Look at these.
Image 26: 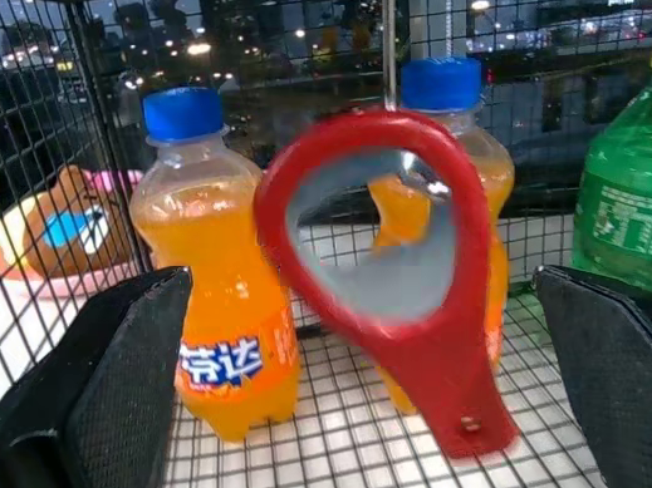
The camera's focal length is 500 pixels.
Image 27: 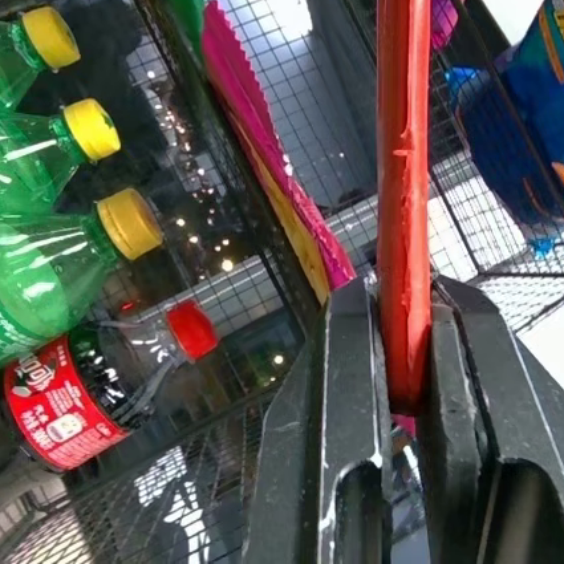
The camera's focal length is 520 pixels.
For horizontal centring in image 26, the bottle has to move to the right.
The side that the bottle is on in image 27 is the left.
